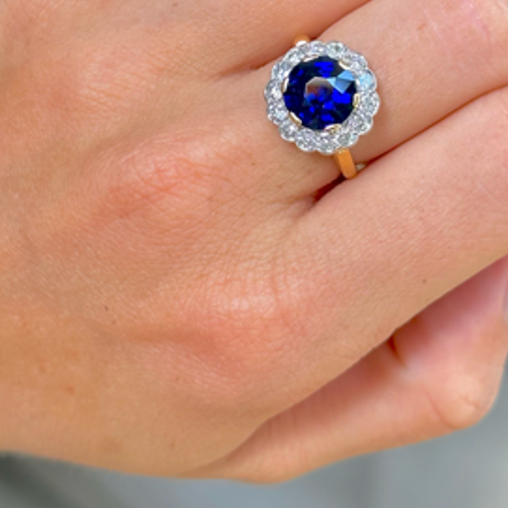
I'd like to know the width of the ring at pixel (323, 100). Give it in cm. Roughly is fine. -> 2 cm
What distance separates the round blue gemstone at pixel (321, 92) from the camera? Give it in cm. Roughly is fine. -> 16 cm
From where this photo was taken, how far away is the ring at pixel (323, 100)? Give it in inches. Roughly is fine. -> 6 in
